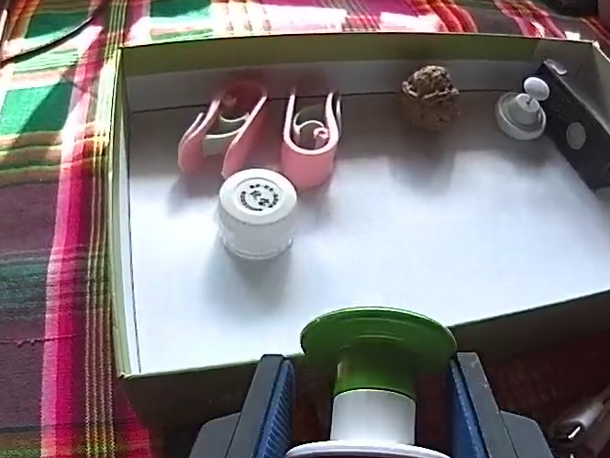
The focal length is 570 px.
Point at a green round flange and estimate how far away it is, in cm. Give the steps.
Pixel: (369, 346)
Edges: (302, 350), (453, 354)
Size in pixels = √((453 − 302)² + (354 − 350)²) = 151 px
Real size ≈ 3.1 cm
Depth = focal length × real size / size in pixels = 570 × 3.1 / 151 = 11.7 cm
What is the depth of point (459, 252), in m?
0.21
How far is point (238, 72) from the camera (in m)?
0.23
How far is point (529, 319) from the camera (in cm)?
16.2
